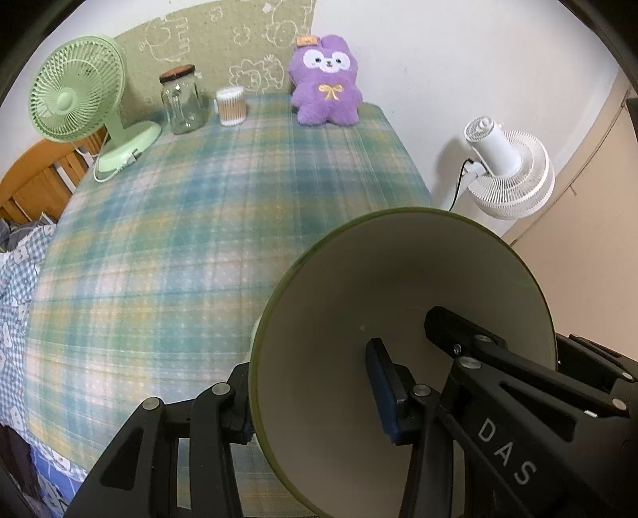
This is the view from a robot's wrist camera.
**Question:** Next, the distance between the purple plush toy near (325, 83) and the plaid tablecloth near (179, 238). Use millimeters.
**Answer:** 361 mm.

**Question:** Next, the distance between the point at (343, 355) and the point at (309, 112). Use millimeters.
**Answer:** 429 mm.

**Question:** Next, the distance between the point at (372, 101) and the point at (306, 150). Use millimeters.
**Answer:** 305 mm.

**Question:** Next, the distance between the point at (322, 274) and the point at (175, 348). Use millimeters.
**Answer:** 205 mm.

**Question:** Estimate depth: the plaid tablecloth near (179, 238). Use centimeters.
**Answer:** 26.8 cm.

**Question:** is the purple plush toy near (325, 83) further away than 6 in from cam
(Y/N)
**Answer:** Y.

